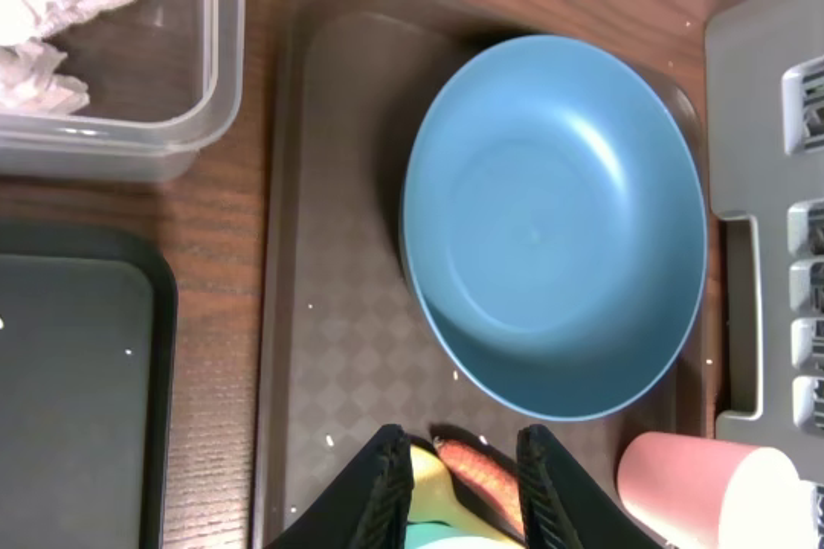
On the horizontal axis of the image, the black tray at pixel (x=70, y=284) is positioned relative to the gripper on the left.
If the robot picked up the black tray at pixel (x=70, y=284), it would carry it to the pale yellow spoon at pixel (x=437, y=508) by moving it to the right in the frame.
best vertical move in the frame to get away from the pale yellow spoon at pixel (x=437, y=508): up
